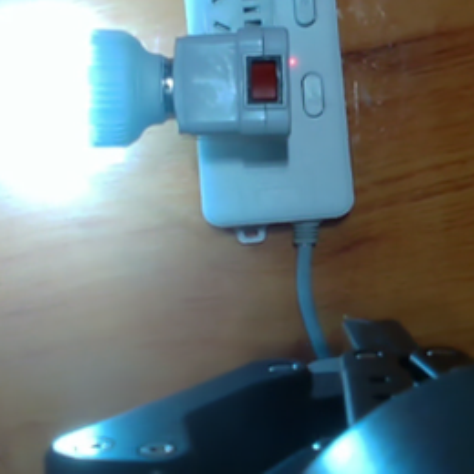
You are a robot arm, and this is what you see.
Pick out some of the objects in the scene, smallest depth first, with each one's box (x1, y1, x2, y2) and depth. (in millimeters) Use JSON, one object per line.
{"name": "white plug-in lamp socket", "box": [89, 27, 290, 146], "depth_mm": 317}
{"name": "gray cable", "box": [294, 222, 332, 359], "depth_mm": 386}

